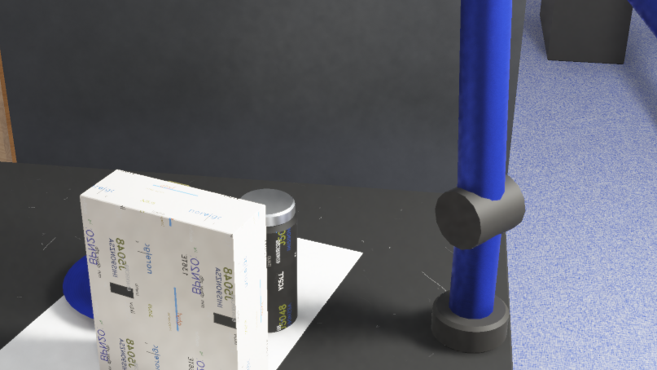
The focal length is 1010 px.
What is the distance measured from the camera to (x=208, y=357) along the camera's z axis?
0.974 m

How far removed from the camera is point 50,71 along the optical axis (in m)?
1.538

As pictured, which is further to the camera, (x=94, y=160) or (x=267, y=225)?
(x=94, y=160)

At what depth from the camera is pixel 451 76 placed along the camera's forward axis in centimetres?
145.9

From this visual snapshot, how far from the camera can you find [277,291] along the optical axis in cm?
108.7

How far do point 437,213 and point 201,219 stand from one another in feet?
0.869

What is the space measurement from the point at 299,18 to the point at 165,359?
618mm

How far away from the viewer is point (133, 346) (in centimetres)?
101.3

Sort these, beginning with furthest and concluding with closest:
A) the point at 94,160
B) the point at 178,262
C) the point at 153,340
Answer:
the point at 94,160 > the point at 153,340 > the point at 178,262

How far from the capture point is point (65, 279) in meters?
1.178

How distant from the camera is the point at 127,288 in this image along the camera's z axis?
981mm

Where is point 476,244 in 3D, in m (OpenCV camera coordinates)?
(0.149, 0.060, 1.024)

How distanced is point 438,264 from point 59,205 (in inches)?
20.35

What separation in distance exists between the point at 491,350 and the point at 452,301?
68 millimetres

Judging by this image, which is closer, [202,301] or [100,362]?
[202,301]

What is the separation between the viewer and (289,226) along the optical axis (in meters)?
1.062

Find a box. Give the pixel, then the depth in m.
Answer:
(177, 285), 0.951 m

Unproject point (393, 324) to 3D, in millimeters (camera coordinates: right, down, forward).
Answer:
(73, 156, 1135)
